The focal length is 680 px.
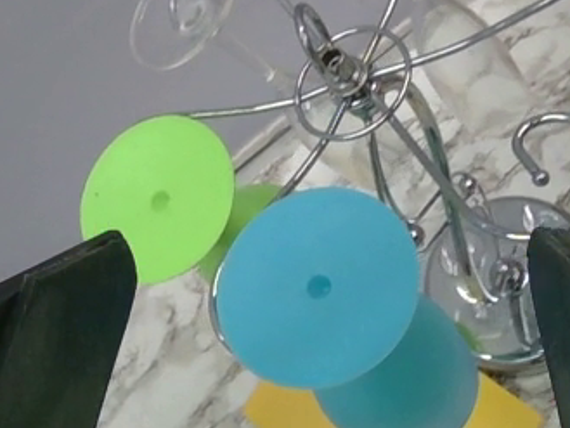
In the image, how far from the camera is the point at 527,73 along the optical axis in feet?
2.012

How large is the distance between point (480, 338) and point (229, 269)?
333 millimetres

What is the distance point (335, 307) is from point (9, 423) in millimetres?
149

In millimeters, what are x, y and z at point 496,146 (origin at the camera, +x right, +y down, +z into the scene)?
(193, -61, 603)

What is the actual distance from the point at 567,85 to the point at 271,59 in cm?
29.0

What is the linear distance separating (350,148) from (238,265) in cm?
44.1

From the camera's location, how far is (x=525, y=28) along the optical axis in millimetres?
631

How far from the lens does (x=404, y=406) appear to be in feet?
1.037

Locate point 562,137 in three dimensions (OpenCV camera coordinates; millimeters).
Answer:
(244, -66, 573)

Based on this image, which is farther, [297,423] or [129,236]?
[297,423]

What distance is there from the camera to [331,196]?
25.4 centimetres

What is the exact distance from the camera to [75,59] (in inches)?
23.53

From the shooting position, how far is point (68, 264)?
12.4 centimetres

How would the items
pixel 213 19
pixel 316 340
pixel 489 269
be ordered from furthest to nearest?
1. pixel 489 269
2. pixel 213 19
3. pixel 316 340

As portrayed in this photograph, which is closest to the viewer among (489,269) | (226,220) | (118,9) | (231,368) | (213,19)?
(226,220)

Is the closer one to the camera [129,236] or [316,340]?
[316,340]

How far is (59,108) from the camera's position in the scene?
627mm

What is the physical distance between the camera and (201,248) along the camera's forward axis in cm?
28.5

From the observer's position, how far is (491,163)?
1.964 feet

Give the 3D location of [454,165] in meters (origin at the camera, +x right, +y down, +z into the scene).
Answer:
(0.157, -0.045, 0.617)

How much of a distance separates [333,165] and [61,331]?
1.871ft

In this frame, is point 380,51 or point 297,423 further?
point 297,423

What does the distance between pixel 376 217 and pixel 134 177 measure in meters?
0.119
